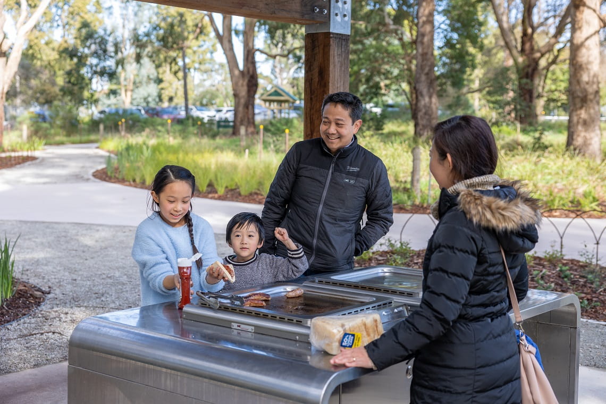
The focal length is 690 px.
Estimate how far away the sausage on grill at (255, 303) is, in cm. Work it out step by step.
Edges: (244, 302), (266, 304)
True span ≈ 7.6 cm
Apparent span = √((266 − 244)² + (304 − 302)²) = 22 px
Depth = focal length × true span ÷ apparent span = 690 × 7.6 ÷ 22 = 238.4 cm
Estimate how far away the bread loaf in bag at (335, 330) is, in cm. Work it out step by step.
Edges: (309, 337), (384, 330)
True span ≈ 22.5 cm
Apparent span = √((384 − 309)² + (337 − 330)²) = 75 px
Depth = focal length × true span ÷ apparent span = 690 × 22.5 ÷ 75 = 207.0 cm
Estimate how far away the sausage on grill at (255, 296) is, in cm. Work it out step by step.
Edges: (243, 297), (270, 299)
True span ≈ 9.8 cm
Apparent span = √((270 − 243)² + (299 − 297)²) = 27 px
Depth = focal length × true span ÷ apparent span = 690 × 9.8 ÷ 27 = 250.4 cm
